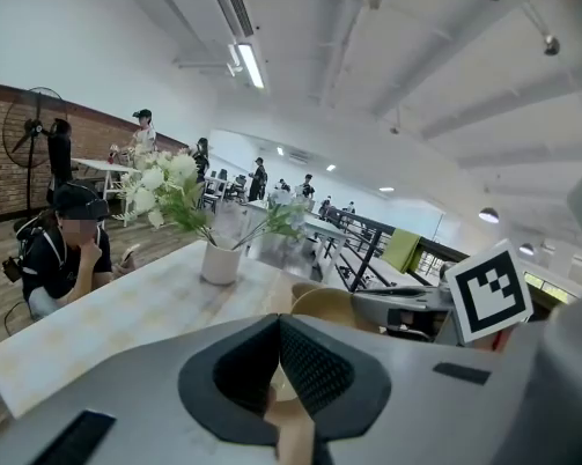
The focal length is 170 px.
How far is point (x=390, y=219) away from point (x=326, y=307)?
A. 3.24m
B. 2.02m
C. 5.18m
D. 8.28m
C
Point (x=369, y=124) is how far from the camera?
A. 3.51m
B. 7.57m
A
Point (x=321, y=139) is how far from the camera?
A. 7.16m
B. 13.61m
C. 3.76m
C
